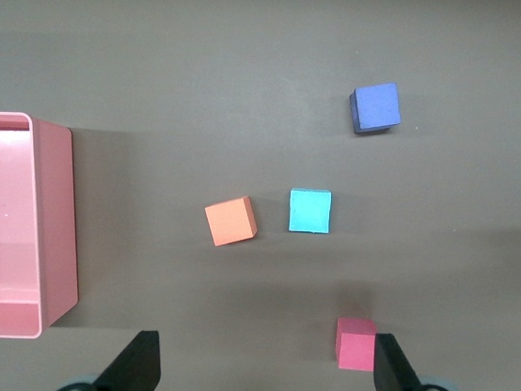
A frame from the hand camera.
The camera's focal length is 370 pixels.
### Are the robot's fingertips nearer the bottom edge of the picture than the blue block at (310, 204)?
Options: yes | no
yes

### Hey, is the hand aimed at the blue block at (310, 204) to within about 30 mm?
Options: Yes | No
No

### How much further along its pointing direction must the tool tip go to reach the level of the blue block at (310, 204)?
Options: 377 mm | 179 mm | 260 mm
377 mm

